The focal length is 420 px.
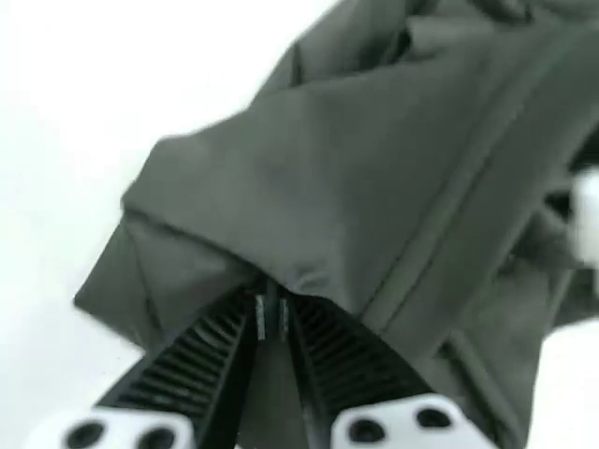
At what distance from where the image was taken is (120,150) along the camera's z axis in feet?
0.473

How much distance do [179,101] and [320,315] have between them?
8.4 cm

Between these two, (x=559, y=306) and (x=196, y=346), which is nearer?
(x=196, y=346)

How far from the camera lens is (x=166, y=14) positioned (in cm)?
13.2

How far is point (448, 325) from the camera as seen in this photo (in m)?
0.133

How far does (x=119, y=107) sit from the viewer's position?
14.1cm

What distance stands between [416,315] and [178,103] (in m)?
0.103

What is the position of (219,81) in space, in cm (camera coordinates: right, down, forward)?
(-2.5, -4.6, 13.6)

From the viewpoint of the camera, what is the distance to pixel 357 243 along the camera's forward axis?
133mm

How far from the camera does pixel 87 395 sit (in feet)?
0.559

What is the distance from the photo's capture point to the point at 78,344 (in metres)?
0.164

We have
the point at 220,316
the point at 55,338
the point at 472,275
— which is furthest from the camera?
the point at 55,338

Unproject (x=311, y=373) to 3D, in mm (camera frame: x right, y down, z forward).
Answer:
(3, 32, 89)

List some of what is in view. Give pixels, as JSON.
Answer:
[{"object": "black shirt", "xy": [373, 186]}]

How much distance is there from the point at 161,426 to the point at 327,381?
1.28 inches

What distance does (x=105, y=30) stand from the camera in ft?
0.443

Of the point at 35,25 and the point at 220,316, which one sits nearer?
the point at 220,316

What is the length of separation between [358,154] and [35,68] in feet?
0.361
